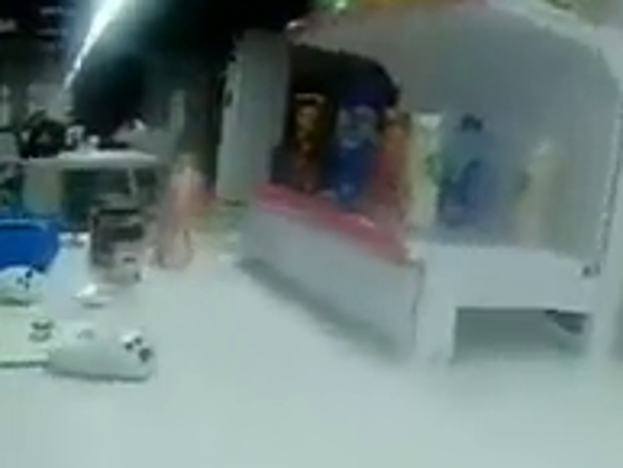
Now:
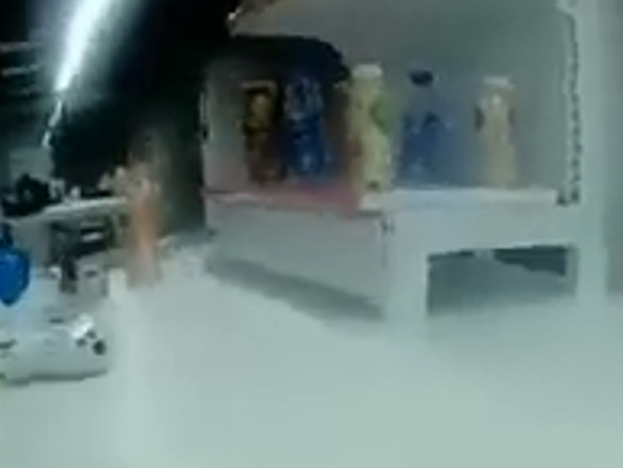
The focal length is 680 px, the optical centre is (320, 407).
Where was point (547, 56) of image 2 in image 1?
[596, 130]
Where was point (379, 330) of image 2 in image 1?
[401, 371]
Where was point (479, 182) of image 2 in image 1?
[513, 240]
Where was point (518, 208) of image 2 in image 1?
[546, 272]
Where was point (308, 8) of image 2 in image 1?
[374, 37]
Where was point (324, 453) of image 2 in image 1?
out of view
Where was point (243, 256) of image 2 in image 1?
[270, 261]
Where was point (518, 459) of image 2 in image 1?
out of view
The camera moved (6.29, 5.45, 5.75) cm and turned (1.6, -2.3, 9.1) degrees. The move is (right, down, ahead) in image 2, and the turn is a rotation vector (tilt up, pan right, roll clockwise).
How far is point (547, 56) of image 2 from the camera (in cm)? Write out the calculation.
In image 1: (596, 130)
Lens distortion: too large to triangulate
Depth by eye ≈ 92.3 cm
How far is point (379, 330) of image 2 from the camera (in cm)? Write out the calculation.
In image 1: (401, 371)
Lens distortion: small
Without the rotation = (401, 371) rotated by (-1.6, 2.3, -9.1) degrees = (423, 375)
Parallax in y = 375 - 330 = 45 px
Pixels from centre = 375 - 407 = -32 px
Depth = (focal length · move down - pixels from centre · move ahead) / parallax = (680 · 5.45 - (-32) · 5.75) / 45 = (3706 - (-184)) / 45 = 3890 / 45 = 86.4 cm
